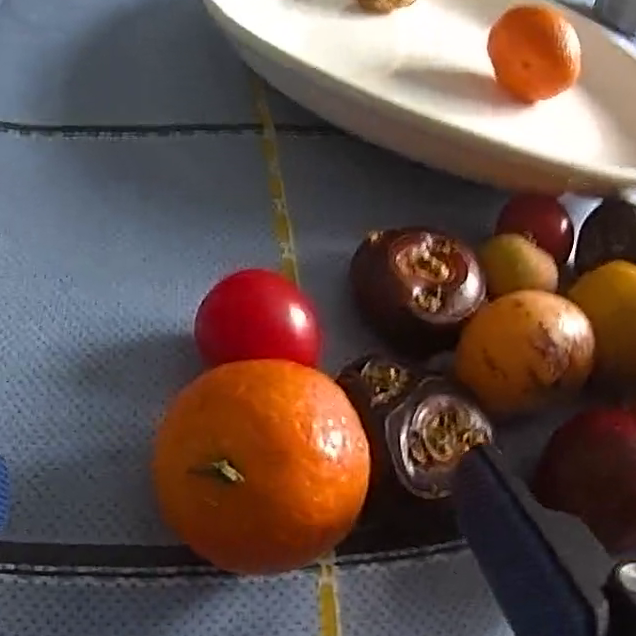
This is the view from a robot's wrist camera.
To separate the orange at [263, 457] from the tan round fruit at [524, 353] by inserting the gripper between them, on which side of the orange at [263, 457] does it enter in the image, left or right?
Right
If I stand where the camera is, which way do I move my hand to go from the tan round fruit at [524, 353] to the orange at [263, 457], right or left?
Left
